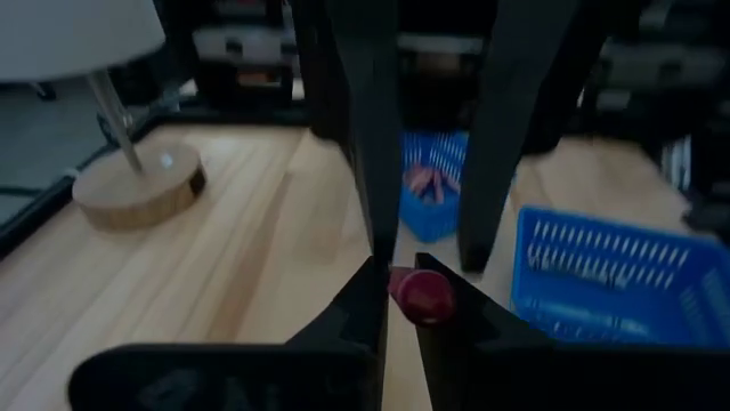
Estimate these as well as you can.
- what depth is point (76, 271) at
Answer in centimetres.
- 35.9 centimetres
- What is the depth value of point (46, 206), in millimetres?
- 418 millimetres
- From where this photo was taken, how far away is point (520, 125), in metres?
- 0.084 metres
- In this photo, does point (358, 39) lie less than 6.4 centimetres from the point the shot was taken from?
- no
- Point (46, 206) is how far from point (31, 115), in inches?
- 112.5 inches
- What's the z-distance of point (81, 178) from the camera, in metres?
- 0.424 metres
